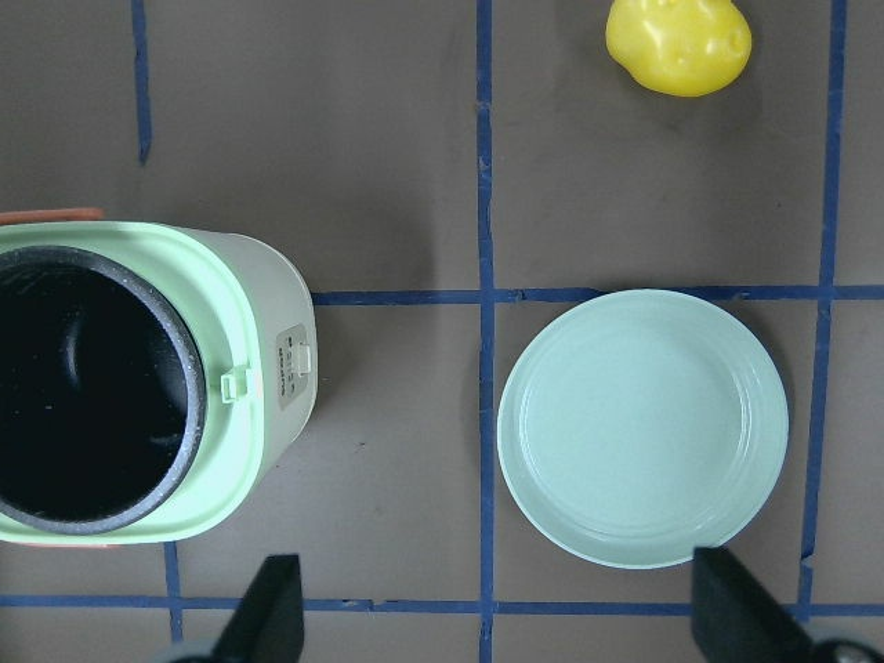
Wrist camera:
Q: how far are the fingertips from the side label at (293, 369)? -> The gap is 9.6 in.
